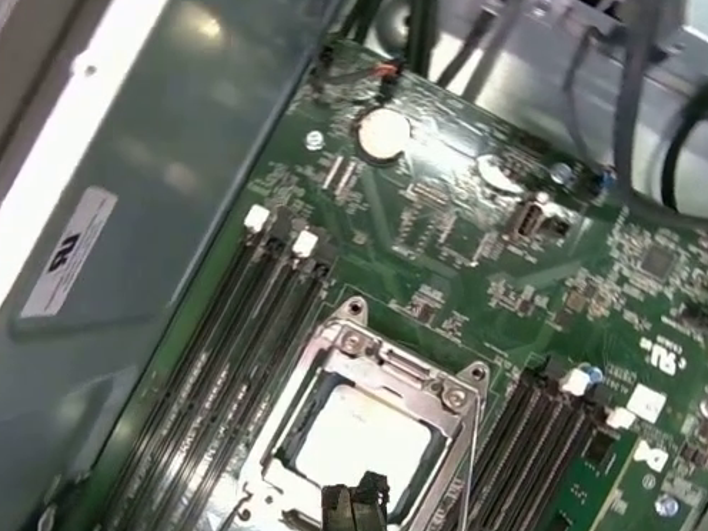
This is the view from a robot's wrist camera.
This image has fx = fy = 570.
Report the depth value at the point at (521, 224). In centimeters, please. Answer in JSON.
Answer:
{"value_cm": 22.6}
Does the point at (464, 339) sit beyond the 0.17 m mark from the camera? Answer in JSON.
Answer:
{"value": true}
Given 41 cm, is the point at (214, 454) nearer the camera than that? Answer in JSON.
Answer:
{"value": true}
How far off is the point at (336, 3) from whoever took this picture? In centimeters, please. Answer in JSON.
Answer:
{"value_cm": 23.2}
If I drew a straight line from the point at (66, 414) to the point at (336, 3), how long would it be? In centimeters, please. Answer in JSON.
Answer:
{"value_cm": 18.4}
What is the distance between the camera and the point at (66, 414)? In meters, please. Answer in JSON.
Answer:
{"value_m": 0.167}
